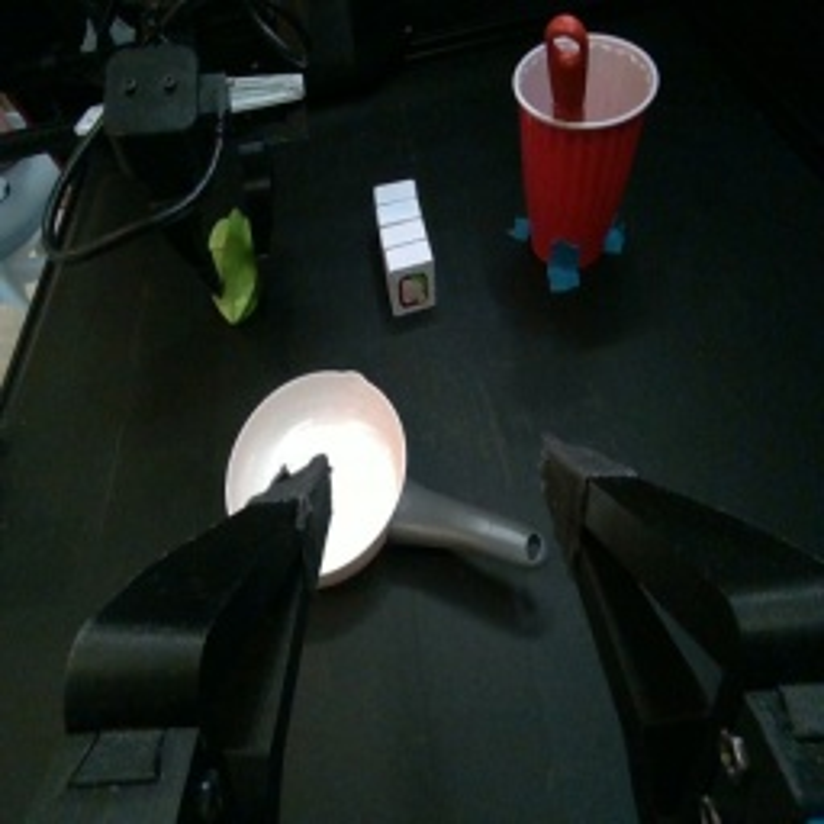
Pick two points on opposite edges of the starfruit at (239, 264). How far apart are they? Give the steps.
Real span ≈ 3.4 cm
Endpoints: (216, 267), (254, 263)
Apparent span = √((254 − 216)² + (267 − 263)²) = 38 px
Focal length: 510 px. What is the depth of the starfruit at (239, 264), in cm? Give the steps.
Distance = focal length × real span / apparent span = 510 × 3.4 / 38 = 45.6 cm
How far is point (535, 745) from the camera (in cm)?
26.9
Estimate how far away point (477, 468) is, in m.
0.358
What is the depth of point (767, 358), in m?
0.373
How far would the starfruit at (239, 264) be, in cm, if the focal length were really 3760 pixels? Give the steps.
Distance = focal length × real span / apparent span = 3760 × 3.4 / 38 = 336.4 cm
